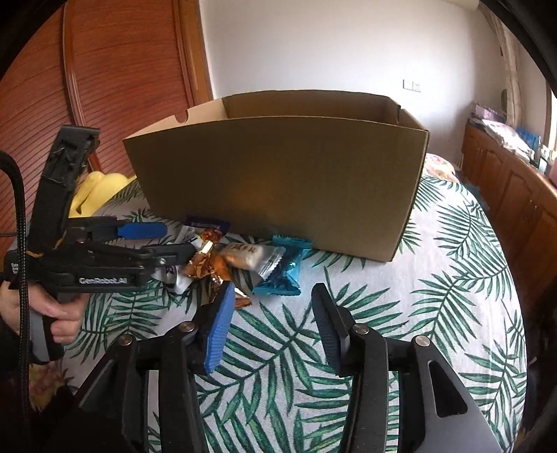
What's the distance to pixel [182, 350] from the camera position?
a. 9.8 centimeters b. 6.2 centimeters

b. 6.2 centimeters

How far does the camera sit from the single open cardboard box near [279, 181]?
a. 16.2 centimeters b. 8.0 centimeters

a. 16.2 centimeters

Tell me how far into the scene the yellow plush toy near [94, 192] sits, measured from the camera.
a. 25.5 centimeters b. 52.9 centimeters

b. 52.9 centimeters

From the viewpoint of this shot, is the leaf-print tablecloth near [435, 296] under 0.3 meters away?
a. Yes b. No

a. Yes

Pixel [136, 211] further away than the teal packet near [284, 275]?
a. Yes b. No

a. Yes

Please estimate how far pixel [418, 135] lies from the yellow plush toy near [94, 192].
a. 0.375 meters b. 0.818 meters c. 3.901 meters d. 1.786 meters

b. 0.818 meters

